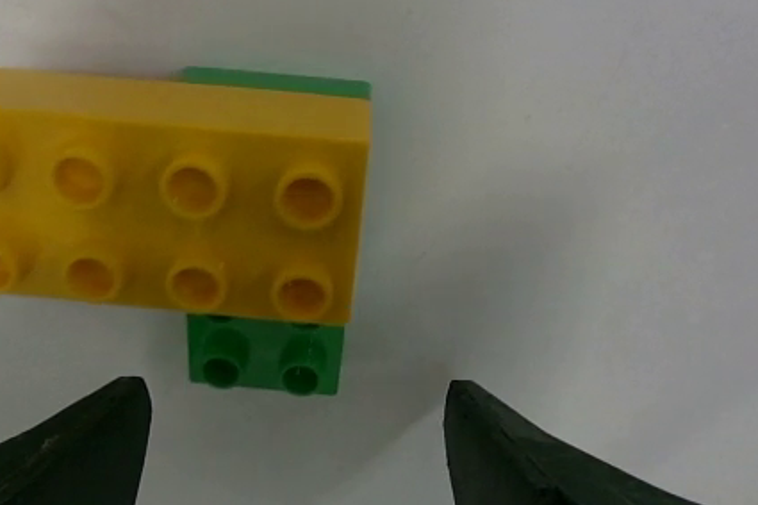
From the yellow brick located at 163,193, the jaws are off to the right as seen in the photo.
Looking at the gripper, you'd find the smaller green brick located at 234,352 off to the left in this shot.
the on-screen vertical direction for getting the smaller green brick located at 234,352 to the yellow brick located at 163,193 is up
